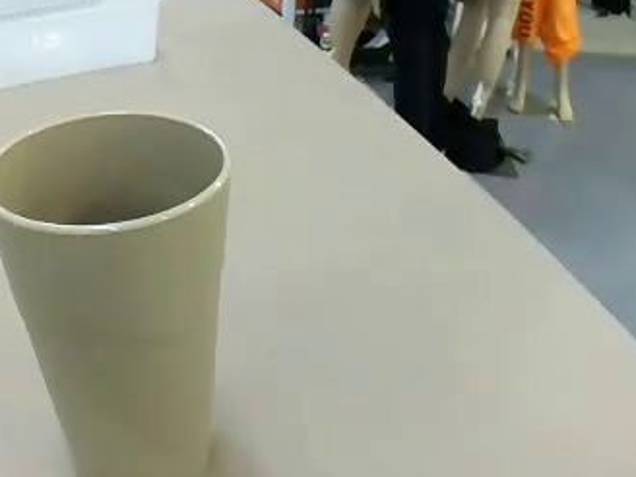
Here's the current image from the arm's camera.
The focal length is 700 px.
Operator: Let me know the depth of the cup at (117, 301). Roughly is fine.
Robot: 22 cm
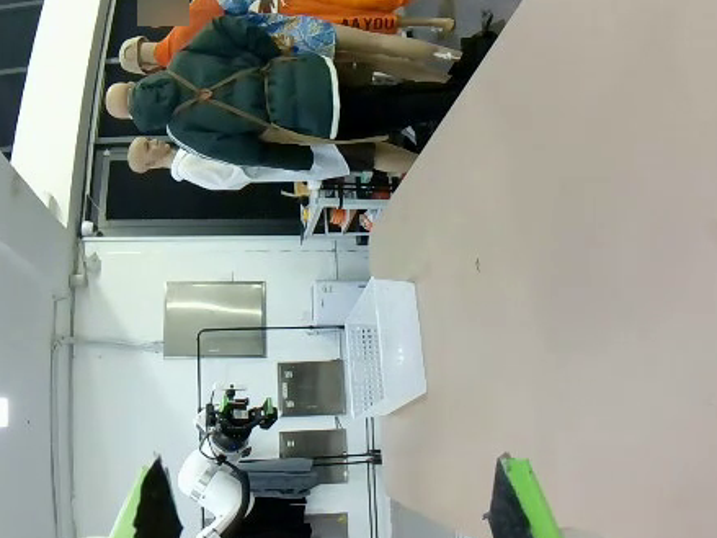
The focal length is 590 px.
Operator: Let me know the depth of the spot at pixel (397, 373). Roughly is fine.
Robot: 96 cm
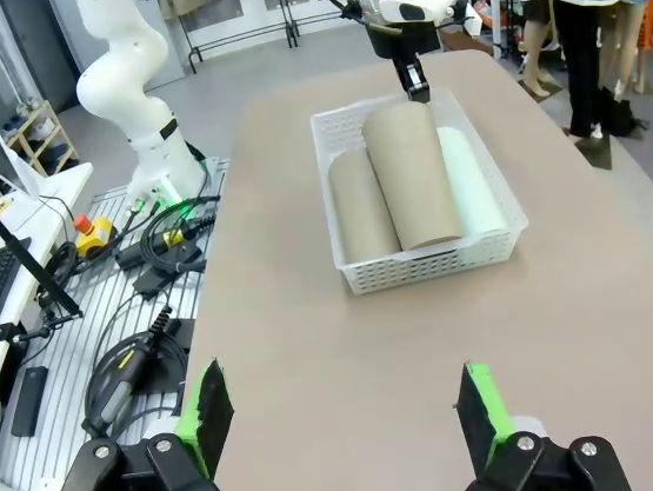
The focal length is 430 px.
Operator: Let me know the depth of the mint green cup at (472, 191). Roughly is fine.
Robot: 46 cm
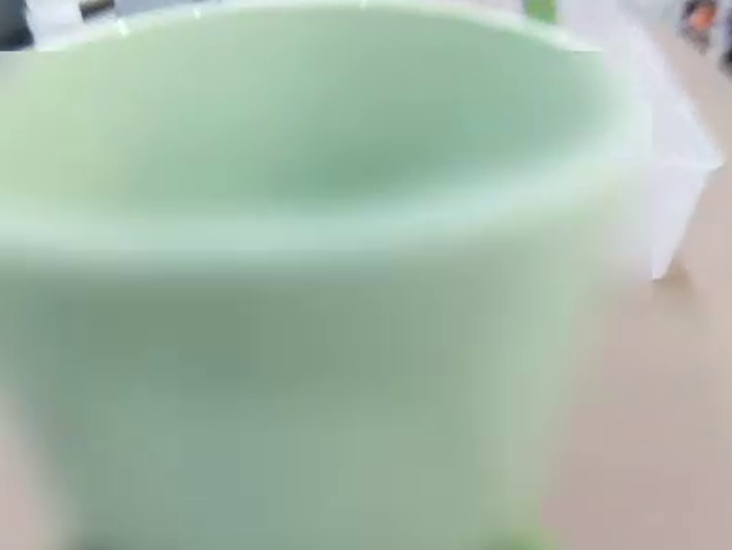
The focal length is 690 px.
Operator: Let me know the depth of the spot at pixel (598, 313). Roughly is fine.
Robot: 30 cm
